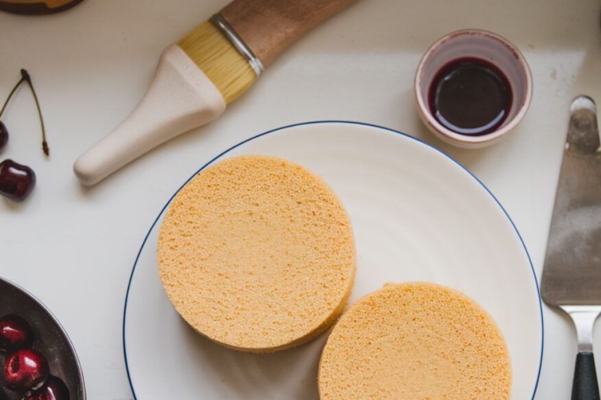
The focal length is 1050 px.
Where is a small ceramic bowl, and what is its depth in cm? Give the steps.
Position in the image: (484, 52)
Endpoints: (414, 89), (531, 73)
Span in the image = sqrt((531 - 414)^2 + (89 - 73)^2) = 118 px
True span ≈ 7.1 cm
Depth = focal length * true span / span in the image = 1050 * 7.1 / 118 = 63.2 cm
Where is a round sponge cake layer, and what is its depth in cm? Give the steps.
Position in the image: (256, 253)
Endpoints: (172, 201), (342, 307)
Span in the image = sqrt((342 - 172)^2 + (307 - 201)^2) = 200 px
True span ≈ 11.4 cm
Depth = focal length * true span / span in the image = 1050 * 11.4 / 200 = 59.9 cm
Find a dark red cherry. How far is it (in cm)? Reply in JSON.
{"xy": [50, 398], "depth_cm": 59.1}
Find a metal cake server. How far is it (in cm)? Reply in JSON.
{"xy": [584, 296], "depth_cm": 63.2}
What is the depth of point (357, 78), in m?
0.66
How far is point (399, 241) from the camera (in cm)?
63.8
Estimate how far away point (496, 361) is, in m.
0.59
